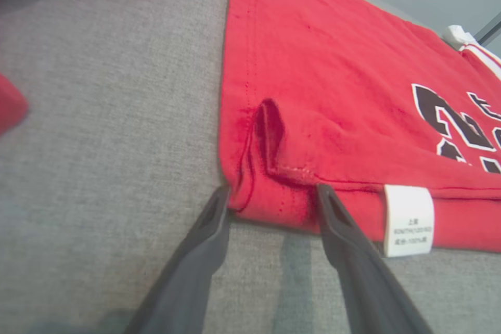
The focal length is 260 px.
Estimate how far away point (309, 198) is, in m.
0.105
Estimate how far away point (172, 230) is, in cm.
8.8
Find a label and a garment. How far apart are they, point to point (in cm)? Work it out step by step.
Label: at (409, 225), depth: about 11.2 cm
Garment: at (356, 99), depth: about 15.7 cm
Gap across the image: about 7.0 cm
Depth gap = 15.7 - 11.2 = 4.5 cm
Distance = sqrt(gap across the image^2 + depth gap^2) = sqrt(7.0^2 + 4.5^2) = 8.3 cm
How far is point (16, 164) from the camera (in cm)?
7.7
